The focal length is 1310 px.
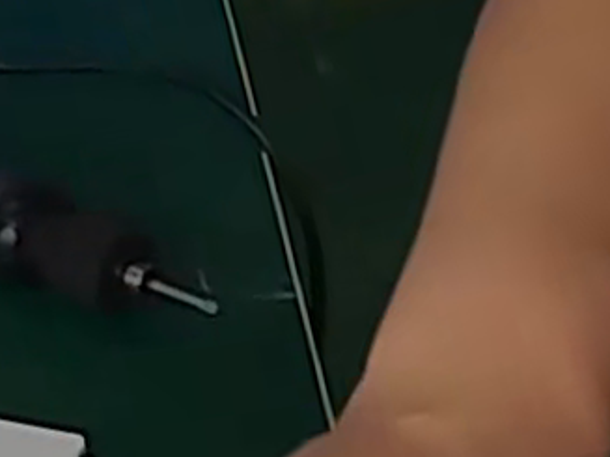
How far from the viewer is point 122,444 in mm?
416

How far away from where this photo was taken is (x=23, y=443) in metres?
0.422

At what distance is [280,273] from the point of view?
1.620 feet

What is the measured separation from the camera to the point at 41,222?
476 mm

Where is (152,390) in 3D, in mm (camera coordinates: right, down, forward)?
(-50, 53, 430)

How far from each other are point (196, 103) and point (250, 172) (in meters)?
0.045

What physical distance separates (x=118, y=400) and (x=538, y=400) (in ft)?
0.629

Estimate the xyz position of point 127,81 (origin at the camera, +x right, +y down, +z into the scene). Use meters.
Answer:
(-0.080, -0.067, 0.591)

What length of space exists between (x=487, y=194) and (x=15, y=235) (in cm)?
22.0

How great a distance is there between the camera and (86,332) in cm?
45.2

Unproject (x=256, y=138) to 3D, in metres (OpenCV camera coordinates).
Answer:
(-0.021, -0.038, 0.562)

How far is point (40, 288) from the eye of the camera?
0.464m

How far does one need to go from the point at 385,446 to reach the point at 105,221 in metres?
0.251

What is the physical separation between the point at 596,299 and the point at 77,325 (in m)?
0.219

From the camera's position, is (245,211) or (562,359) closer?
(562,359)

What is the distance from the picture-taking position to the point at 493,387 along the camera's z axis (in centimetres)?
27.0

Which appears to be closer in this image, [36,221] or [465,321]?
[465,321]

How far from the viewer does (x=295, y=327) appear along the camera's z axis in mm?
462

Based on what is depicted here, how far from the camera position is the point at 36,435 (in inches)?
16.63

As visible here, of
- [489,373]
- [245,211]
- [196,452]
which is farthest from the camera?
[245,211]

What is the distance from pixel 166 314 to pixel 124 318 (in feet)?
0.049

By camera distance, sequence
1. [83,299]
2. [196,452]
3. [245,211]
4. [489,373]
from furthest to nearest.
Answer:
[245,211], [83,299], [196,452], [489,373]

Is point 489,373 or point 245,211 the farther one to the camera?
point 245,211
